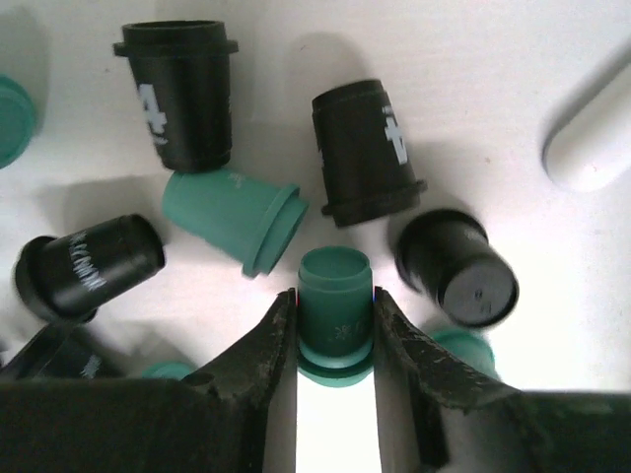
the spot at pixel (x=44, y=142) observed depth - 5.7 inches
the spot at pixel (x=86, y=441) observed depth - 1.4 inches
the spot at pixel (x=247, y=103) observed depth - 5.4 inches
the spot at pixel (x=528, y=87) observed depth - 5.2 inches
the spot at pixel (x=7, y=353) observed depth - 7.1 inches
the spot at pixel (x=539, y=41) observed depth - 5.0 inches
